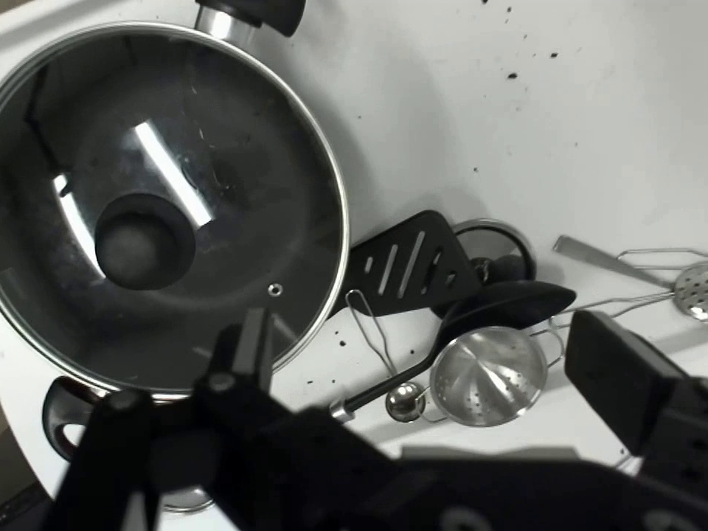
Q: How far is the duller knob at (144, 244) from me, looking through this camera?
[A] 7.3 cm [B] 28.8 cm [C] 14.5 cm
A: B
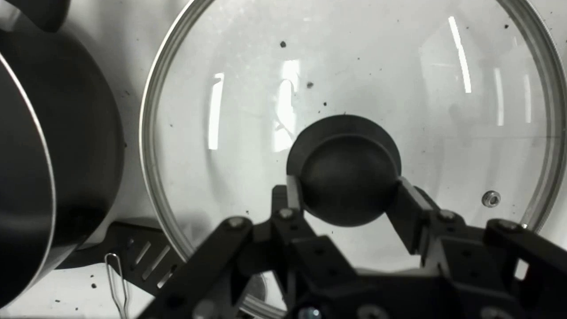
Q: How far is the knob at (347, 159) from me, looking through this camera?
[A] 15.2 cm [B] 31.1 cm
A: A
